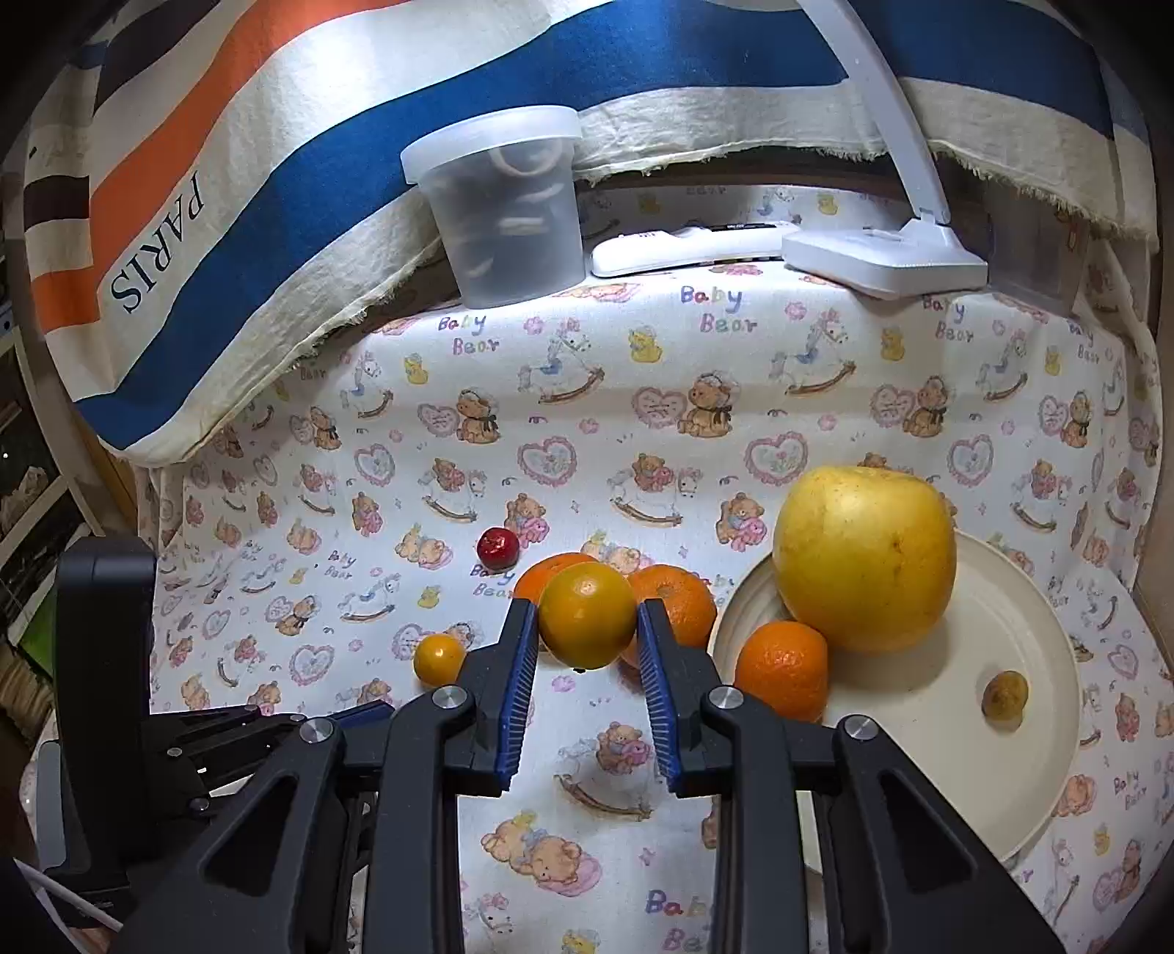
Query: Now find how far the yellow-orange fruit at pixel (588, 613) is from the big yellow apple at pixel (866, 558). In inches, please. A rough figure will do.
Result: 4
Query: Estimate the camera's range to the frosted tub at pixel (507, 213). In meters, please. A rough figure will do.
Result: 0.20
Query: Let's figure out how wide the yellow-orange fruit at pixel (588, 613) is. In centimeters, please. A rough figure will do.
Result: 3
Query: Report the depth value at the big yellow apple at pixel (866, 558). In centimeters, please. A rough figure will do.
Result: 14
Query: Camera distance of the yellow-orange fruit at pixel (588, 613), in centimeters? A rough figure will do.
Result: 11
